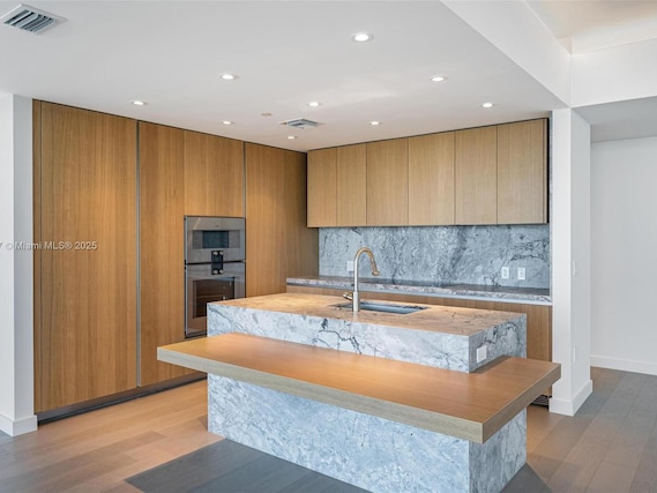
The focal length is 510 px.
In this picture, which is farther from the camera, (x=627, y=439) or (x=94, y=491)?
(x=627, y=439)

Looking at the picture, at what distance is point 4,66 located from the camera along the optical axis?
2.91m

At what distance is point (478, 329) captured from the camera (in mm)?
2619

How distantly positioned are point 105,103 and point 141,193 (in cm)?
83

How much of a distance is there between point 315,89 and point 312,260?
3.03 m

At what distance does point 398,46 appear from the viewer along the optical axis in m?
2.64

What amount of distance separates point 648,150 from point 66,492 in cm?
563

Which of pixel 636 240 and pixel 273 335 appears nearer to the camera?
pixel 273 335

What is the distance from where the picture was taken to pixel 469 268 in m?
5.11

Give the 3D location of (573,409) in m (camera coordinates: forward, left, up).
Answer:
(3.95, -1.90, -1.26)

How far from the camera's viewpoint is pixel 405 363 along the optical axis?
2657 mm

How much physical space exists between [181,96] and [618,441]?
12.5 feet

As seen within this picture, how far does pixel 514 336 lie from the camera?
298cm

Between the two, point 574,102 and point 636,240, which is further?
point 636,240

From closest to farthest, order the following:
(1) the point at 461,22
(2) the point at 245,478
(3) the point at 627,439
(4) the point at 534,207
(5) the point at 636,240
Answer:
(1) the point at 461,22 < (2) the point at 245,478 < (3) the point at 627,439 < (4) the point at 534,207 < (5) the point at 636,240

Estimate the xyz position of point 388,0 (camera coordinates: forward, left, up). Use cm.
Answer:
(213, -25, 103)

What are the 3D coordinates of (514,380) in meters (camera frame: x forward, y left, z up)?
(2.34, -0.85, -0.62)

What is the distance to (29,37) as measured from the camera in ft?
8.15

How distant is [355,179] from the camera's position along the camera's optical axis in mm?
5518

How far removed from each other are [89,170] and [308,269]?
113 inches

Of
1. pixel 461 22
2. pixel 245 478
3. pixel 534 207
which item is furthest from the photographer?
pixel 534 207

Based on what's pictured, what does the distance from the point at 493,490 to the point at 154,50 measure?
294 centimetres

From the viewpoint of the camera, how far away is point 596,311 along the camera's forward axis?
5369 mm
